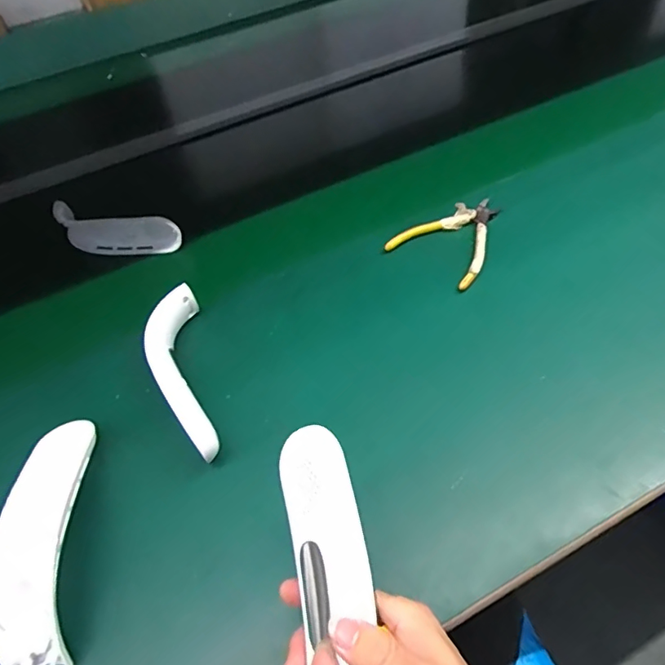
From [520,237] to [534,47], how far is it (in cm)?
177.3

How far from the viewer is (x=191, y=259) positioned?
65.0cm

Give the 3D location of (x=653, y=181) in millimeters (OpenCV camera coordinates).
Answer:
(418, -196, 664)

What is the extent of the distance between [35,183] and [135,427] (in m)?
0.584

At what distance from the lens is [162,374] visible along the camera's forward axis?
17.53 inches

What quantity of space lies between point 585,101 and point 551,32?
1474 mm

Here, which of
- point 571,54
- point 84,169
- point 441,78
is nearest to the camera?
point 84,169

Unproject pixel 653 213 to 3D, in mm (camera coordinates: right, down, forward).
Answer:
(393, -146, 626)

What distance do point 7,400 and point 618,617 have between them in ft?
3.623

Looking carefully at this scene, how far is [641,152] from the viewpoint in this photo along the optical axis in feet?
2.308

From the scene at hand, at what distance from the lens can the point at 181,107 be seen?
127.4 centimetres

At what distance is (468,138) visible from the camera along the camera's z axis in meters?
0.743

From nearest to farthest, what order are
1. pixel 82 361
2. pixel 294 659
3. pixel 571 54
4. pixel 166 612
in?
pixel 294 659 < pixel 166 612 < pixel 82 361 < pixel 571 54

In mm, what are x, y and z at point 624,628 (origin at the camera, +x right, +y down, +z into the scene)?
(556, 565, 965)

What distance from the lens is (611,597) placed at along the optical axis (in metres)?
0.982

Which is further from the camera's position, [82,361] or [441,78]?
[441,78]

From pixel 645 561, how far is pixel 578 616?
0.178 metres

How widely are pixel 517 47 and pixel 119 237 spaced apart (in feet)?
6.150

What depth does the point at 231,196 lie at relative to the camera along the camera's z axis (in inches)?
56.97

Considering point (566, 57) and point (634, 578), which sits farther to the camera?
point (566, 57)

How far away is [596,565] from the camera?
0.993 m

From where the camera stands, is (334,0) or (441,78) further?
(441,78)

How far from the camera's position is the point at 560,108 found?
2.572ft
